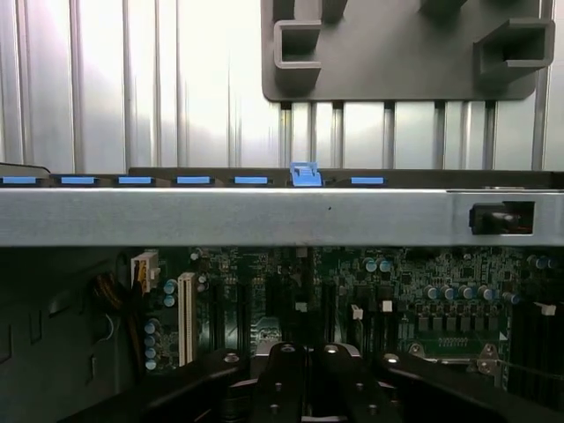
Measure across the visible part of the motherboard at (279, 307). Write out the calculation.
Actual size: about 27.6 cm
Edge pixels: (144, 310), (515, 304)
Size in pixels = sqrt((515 - 144)^2 + (310 - 304)^2) = 371 px
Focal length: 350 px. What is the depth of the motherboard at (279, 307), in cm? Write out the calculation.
Distance from the camera = focal length * actual size / size in pixels = 350 * 27.6 / 371 = 26.0 cm
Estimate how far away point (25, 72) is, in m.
0.263
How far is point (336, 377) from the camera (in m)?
0.091
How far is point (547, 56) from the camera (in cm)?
22.7
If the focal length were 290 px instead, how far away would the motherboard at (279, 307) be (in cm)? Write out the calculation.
Distance from the camera = focal length * actual size / size in pixels = 290 * 27.6 / 371 = 21.6 cm
